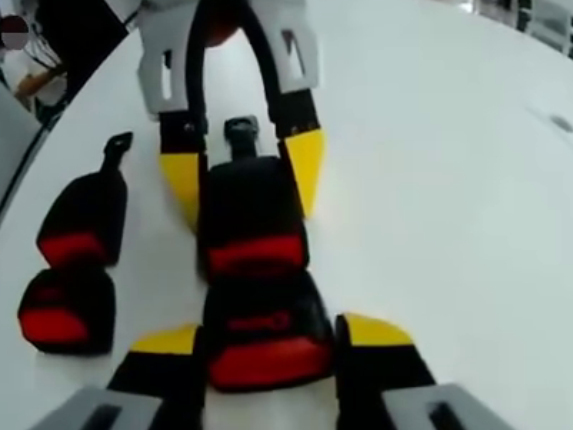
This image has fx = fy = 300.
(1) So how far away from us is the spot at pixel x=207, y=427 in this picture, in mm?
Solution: 99 mm.
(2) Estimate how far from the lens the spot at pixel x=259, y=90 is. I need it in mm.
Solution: 299 mm.
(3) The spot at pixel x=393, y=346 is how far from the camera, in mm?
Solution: 82 mm.
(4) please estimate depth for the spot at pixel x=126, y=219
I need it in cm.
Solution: 18.1 cm.
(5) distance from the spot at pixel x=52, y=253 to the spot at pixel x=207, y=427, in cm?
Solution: 12.4 cm.
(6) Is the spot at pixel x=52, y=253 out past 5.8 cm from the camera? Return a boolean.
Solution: True
